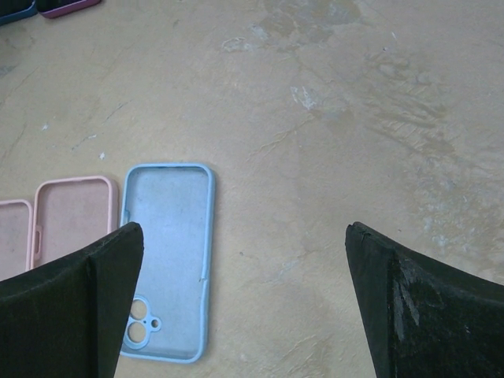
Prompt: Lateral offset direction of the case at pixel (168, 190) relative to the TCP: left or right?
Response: left

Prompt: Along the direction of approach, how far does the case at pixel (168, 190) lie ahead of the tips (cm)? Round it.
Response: 10

